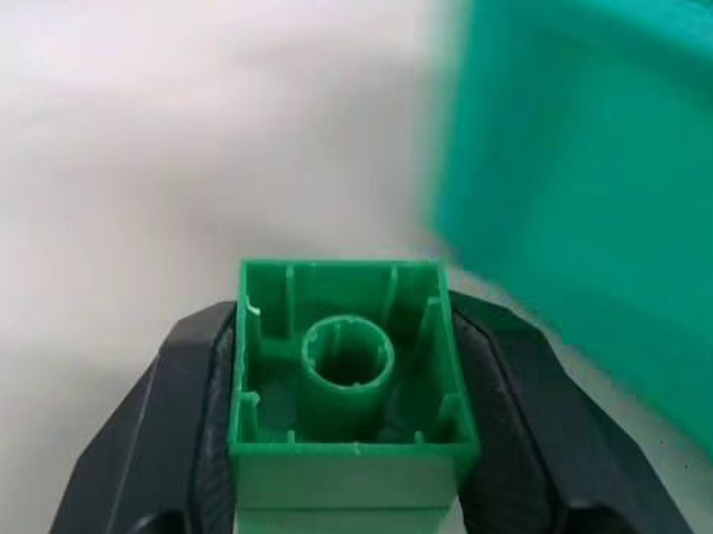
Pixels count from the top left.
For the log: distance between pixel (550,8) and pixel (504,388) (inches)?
about 2 in
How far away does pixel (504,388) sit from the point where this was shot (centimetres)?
about 7 cm
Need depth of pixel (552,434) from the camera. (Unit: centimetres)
about 6 cm
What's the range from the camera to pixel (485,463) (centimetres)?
about 7 cm
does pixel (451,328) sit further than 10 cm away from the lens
no
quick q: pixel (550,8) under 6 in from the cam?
yes
